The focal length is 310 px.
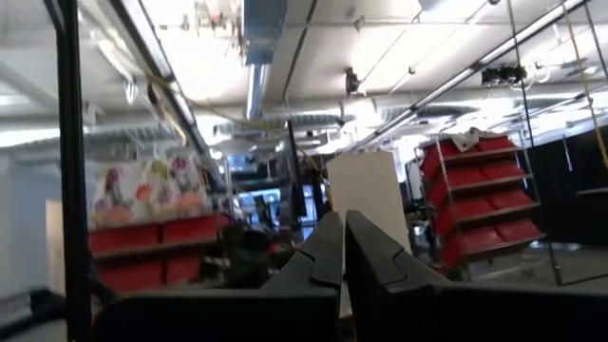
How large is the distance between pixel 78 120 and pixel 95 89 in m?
3.51

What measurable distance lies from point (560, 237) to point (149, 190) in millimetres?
4070

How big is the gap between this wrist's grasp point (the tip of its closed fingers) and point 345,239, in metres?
0.02

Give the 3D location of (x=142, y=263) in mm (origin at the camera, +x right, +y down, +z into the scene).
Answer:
(-1214, 673, 2272)

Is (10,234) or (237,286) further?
(10,234)

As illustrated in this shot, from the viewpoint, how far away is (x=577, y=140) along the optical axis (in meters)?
3.09

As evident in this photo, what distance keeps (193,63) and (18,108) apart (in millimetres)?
2026

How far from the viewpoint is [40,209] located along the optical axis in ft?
11.22

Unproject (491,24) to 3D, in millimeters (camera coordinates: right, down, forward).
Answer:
(1971, -1578, 3267)

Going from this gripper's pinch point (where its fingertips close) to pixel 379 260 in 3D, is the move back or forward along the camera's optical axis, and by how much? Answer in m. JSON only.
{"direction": "back", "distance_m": 0.040}

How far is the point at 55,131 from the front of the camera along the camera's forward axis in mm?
3534

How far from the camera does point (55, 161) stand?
11.909 ft

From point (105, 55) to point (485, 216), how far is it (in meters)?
4.10

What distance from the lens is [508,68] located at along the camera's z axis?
12.315ft

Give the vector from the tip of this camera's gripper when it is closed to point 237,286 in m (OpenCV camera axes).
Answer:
(-0.136, 0.191, 0.459)

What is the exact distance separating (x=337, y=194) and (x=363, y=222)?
59.7cm

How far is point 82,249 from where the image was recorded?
0.65 metres

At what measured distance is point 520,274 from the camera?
322.2 centimetres

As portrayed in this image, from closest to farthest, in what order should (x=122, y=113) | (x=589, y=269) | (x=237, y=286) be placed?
(x=237, y=286)
(x=589, y=269)
(x=122, y=113)

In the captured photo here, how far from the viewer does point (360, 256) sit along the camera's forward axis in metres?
0.08

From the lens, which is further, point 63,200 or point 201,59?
point 201,59

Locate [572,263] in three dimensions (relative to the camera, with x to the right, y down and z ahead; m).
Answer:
(2.856, 0.980, 3.296)

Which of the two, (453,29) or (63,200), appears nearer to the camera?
(63,200)

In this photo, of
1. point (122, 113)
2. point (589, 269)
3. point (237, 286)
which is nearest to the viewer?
point (237, 286)

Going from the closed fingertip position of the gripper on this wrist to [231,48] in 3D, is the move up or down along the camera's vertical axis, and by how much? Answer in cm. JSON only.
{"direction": "up", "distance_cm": 128.4}

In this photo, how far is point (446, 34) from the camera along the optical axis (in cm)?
344.7

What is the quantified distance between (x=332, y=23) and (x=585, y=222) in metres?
3.23
